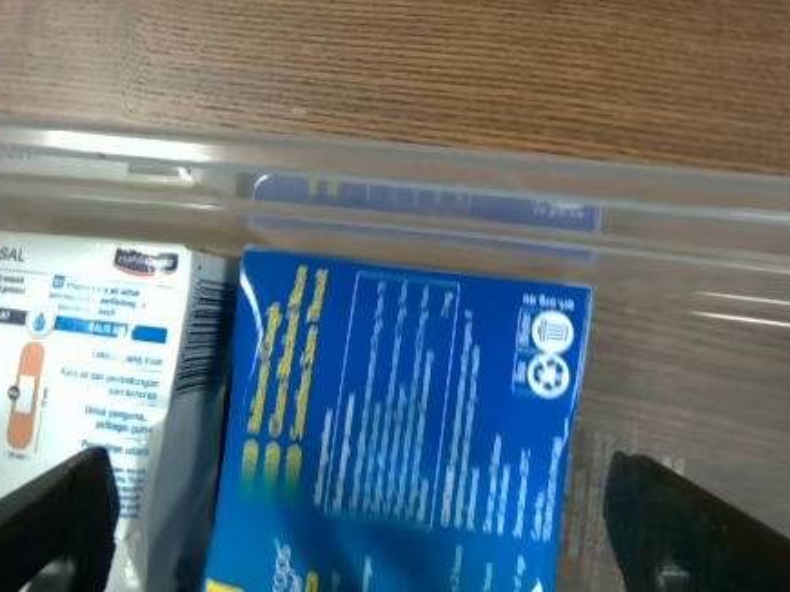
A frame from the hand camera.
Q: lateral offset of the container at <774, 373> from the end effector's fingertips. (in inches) Maybe 4 inches to the right.
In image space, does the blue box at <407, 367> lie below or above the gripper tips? The blue box at <407, 367> appears above the gripper tips in the shot.
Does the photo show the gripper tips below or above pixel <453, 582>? The gripper tips appear above pixel <453, 582> in the photo.
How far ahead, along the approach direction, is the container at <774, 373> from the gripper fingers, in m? About 0.05 meters.
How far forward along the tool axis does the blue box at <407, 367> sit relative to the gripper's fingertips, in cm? 4 centimeters or so.
